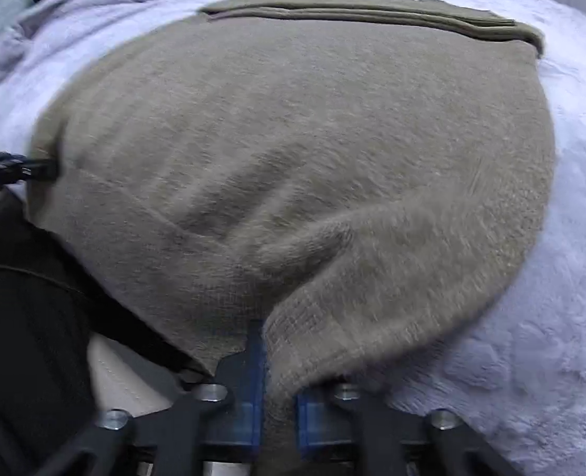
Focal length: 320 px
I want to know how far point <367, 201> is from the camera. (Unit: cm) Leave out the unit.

10

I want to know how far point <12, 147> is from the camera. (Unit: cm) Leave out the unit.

25

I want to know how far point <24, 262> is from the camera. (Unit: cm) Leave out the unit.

22

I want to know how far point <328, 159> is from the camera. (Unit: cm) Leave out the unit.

11

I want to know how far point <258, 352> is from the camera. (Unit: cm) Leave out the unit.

9

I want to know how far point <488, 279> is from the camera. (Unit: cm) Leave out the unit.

8

